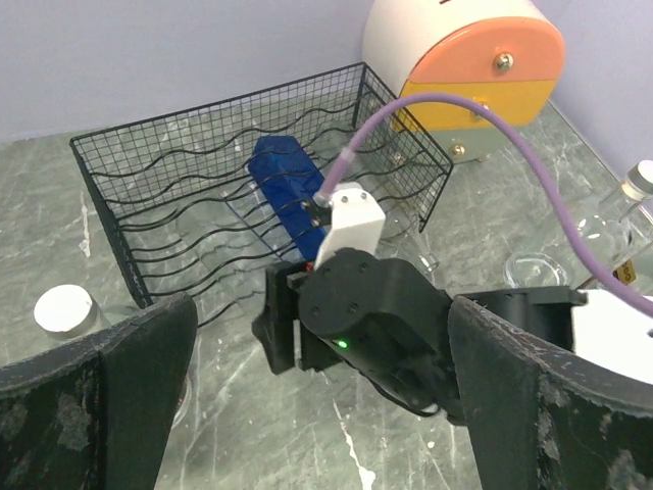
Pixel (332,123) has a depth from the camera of 28 in.
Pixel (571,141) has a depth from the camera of 31 in.
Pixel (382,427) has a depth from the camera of 19 in.
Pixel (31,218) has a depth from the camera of 22 in.
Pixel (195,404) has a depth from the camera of 19 in.
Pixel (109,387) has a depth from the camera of 4 in.
